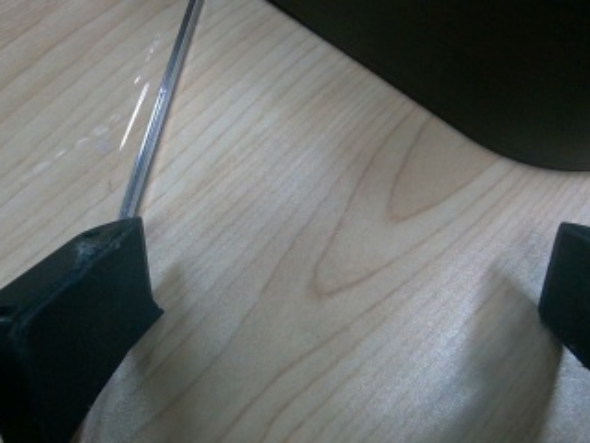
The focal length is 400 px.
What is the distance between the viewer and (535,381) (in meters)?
0.086

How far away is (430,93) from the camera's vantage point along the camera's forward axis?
11.3 centimetres

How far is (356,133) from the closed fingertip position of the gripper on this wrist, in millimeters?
33

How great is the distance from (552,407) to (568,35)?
78 millimetres

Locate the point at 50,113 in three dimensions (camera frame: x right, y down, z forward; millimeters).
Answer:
(-72, -32, 120)

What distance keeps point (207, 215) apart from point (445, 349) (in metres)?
0.067

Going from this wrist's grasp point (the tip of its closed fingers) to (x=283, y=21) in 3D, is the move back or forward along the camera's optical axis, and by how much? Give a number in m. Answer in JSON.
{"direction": "forward", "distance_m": 0.023}

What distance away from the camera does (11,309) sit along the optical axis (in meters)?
0.057

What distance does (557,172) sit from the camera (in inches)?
4.27

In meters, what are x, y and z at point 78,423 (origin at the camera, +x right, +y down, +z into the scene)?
(-0.035, 0.033, 0.065)

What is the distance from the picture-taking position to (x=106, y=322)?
7.1cm

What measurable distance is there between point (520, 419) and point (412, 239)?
0.150 ft

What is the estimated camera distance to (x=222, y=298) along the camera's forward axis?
0.096 metres

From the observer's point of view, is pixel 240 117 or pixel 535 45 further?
pixel 240 117

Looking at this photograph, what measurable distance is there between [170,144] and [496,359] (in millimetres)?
100

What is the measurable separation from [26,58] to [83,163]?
0.048 m

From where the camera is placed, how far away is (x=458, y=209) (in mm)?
105

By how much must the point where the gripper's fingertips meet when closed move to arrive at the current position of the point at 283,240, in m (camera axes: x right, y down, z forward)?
(-0.016, -0.003, -0.011)

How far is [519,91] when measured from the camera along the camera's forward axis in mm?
93

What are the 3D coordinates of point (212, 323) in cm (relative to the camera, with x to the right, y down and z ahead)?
(-1.9, 2.4, 9.4)

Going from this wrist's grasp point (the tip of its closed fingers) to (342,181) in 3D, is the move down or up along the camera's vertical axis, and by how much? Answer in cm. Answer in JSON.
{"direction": "up", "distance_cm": 1.8}

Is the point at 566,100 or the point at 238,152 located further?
the point at 238,152

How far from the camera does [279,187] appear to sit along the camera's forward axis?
0.109 m

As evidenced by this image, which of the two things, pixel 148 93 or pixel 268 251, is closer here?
pixel 268 251

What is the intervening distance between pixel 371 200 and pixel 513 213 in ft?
0.124
